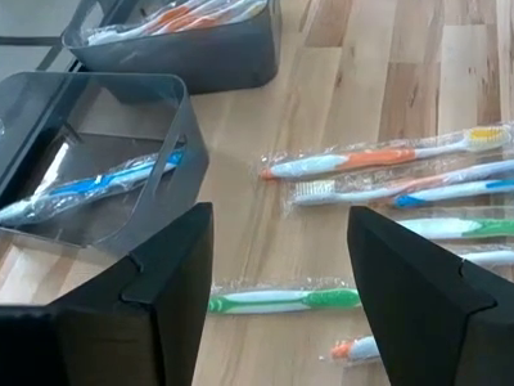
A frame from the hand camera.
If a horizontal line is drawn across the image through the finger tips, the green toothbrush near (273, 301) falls below it.
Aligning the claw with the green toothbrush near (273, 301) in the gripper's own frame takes 0.9 centimetres to the right and 12.9 centimetres down.
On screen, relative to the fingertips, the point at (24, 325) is lower.
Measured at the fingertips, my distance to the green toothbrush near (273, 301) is 18.4 centimetres.
